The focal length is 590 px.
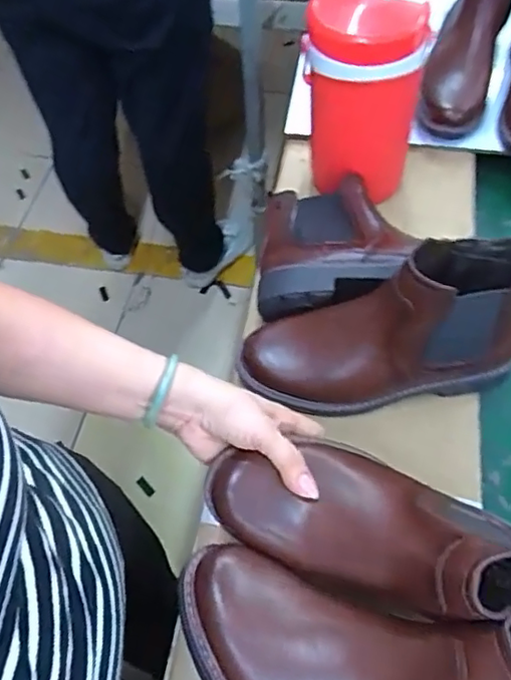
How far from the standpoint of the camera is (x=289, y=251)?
0.614m

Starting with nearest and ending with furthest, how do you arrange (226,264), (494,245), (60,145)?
(494,245), (60,145), (226,264)

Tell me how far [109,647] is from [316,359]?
288 mm

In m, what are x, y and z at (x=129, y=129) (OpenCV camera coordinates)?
(-0.254, -0.424, 1.138)

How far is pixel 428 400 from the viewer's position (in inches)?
23.20

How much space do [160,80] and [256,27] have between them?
242mm

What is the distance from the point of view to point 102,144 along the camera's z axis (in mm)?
1196

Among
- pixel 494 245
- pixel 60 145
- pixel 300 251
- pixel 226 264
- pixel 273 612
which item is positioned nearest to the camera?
pixel 273 612

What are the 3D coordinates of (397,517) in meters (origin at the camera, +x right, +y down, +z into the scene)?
(0.102, 0.125, 0.437)

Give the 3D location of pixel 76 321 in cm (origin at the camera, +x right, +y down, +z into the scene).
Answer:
(-13.5, -1.6, 44.2)

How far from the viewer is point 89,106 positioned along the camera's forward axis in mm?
1102

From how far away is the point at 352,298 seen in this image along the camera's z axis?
1.854 ft

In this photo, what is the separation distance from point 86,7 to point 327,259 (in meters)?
0.677

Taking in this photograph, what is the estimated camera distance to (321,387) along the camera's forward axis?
0.560 metres

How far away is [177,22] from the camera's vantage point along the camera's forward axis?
0.921m

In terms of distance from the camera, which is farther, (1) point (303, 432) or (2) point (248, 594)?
(1) point (303, 432)

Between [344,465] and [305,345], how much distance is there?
0.138 metres

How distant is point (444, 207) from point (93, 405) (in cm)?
49.1

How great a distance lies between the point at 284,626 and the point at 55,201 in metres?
1.609

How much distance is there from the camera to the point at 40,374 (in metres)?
0.435

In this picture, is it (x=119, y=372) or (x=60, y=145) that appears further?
(x=60, y=145)

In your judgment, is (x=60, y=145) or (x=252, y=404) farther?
(x=60, y=145)

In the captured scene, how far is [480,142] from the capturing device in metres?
0.738
